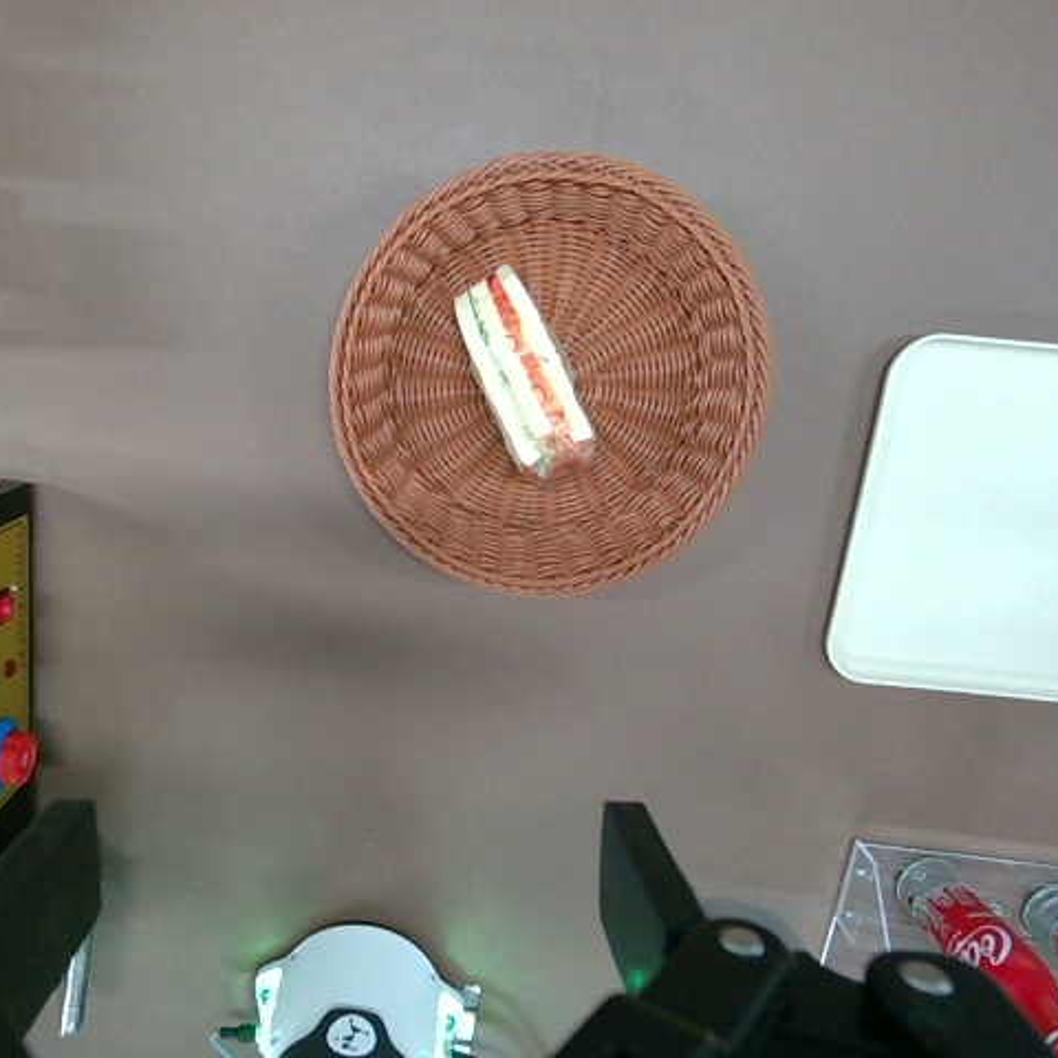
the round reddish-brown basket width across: 29 centimetres
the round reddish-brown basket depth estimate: 63 centimetres
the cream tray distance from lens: 63 centimetres
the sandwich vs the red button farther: The red button
